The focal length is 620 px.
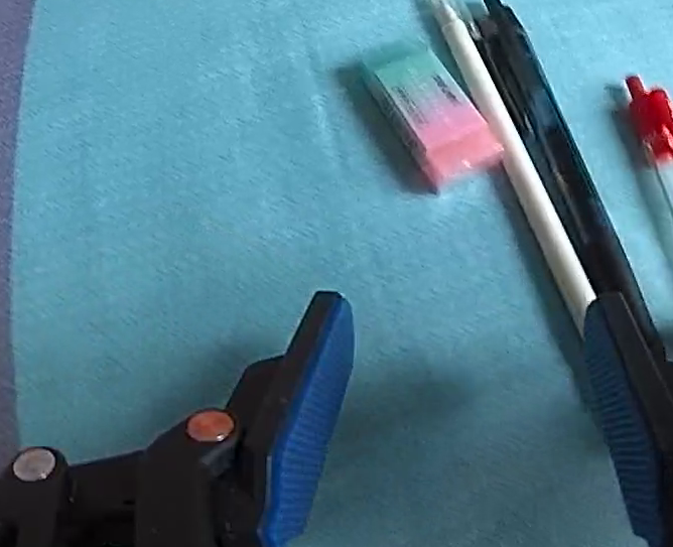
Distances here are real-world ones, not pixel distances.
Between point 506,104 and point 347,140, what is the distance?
48mm

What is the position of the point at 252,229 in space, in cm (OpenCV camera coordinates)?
(-2.2, -1.1, 16.2)

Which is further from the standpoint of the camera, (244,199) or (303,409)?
(244,199)

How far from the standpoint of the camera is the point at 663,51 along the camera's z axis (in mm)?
177

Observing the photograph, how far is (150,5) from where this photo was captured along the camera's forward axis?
19.7 centimetres

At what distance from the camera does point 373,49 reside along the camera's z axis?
0.600 ft

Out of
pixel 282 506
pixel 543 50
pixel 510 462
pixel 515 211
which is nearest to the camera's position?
pixel 282 506

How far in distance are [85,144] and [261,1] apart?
0.076 meters

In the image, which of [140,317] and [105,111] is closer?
[140,317]

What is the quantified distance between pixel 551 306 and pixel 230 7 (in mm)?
141

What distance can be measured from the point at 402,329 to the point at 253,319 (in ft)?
0.120

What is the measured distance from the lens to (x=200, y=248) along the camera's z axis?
0.161 meters

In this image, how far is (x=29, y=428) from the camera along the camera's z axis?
0.473ft

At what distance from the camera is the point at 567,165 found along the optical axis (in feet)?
0.523

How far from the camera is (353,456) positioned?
0.139 m

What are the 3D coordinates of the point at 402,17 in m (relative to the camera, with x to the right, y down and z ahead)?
(0.020, -0.083, 0.188)

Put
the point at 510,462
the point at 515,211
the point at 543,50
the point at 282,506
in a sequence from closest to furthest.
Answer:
1. the point at 282,506
2. the point at 510,462
3. the point at 515,211
4. the point at 543,50

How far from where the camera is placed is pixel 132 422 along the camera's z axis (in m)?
0.144

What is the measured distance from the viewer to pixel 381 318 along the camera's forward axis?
0.494 ft

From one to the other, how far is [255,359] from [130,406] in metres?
0.035

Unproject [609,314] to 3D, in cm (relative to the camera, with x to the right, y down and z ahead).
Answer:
(4.8, 0.9, 10.3)

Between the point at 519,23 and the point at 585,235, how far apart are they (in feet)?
0.257

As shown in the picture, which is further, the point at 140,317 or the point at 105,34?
the point at 105,34
